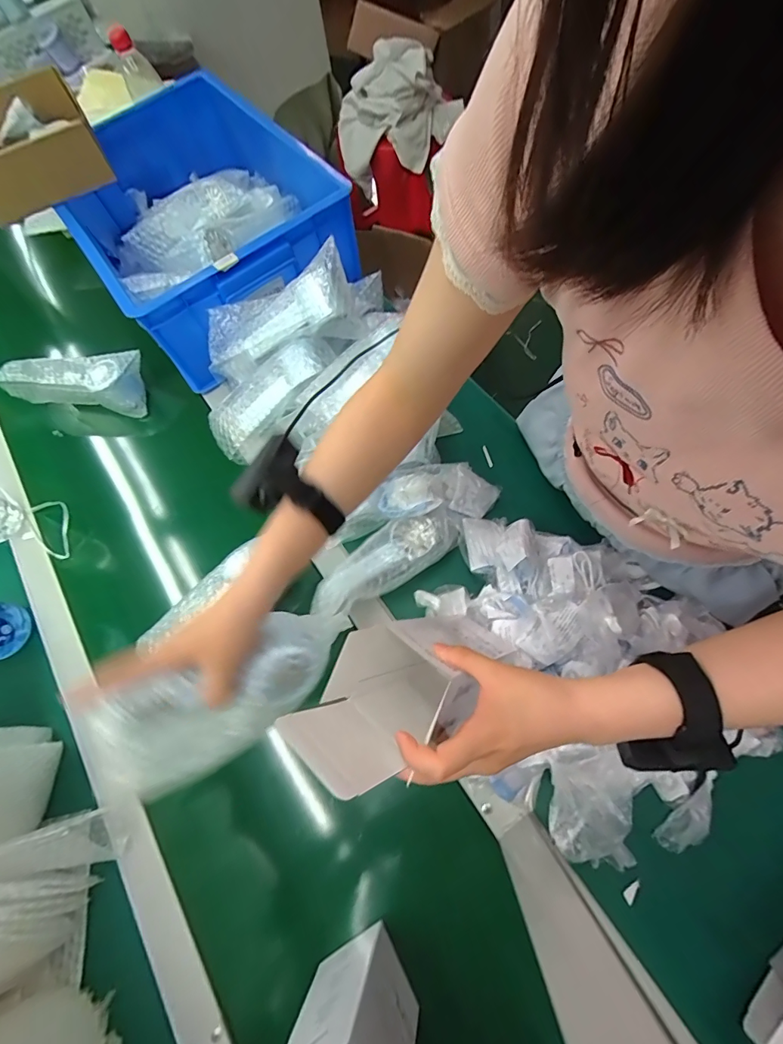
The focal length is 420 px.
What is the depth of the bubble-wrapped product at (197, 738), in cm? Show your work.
Opposite edges: (95, 747), (348, 625)
Real span ≈ 22.4 cm
Span in the image = √((348 − 95)² + (747 − 625)²) = 281 px
Distance from the camera = focal length × real span ÷ span in the image = 420 × 22.4 ÷ 281 = 33.5 cm
